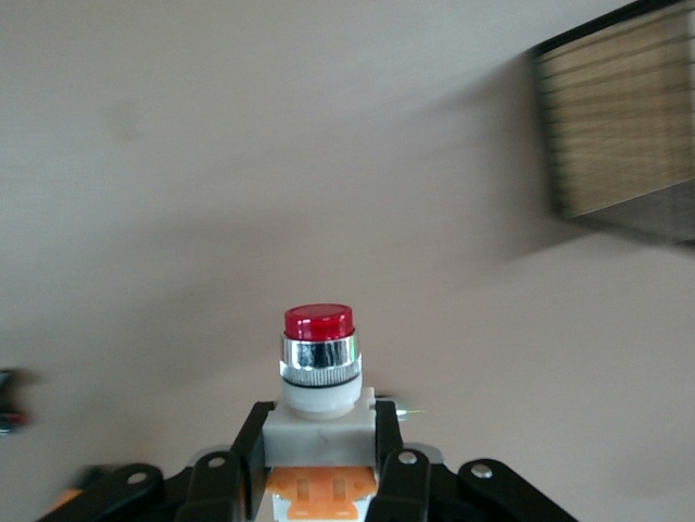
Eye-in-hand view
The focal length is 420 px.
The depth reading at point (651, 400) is 494mm.
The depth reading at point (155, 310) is 396mm.
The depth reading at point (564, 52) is 355mm.
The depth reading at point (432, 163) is 388mm.
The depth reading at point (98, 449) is 430mm.
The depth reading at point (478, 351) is 449mm.
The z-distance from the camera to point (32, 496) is 436mm.
